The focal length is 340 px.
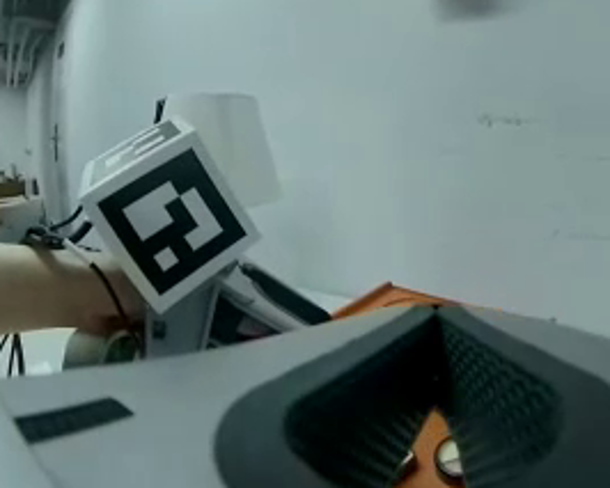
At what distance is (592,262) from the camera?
0.338 meters

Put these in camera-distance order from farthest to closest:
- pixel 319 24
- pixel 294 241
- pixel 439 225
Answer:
pixel 294 241, pixel 319 24, pixel 439 225

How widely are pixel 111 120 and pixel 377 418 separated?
1.798 metres

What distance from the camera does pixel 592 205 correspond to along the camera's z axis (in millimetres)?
318

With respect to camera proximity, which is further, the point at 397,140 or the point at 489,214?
the point at 397,140

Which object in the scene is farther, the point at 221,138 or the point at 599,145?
the point at 221,138

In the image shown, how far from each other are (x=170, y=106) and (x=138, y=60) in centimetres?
92.7

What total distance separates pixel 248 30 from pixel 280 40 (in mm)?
122

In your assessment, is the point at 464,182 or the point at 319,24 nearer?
the point at 464,182

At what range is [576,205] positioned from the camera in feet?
1.089

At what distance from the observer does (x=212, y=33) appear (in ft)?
2.635

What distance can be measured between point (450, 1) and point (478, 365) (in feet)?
1.560

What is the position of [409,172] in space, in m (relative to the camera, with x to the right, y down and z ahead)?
(0.150, -0.101, 0.491)

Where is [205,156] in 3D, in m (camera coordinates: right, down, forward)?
(-0.049, -0.040, 0.172)

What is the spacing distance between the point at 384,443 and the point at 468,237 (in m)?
0.410

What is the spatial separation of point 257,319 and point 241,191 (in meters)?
0.335

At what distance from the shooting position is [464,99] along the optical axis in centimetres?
39.6

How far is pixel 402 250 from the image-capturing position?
1.771ft

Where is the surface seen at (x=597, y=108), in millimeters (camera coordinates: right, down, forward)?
(326, -138, 277)

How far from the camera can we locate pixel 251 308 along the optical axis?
210 mm

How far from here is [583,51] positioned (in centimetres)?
26.5

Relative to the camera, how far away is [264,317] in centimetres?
21.3

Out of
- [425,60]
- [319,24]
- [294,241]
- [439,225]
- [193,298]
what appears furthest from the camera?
[294,241]
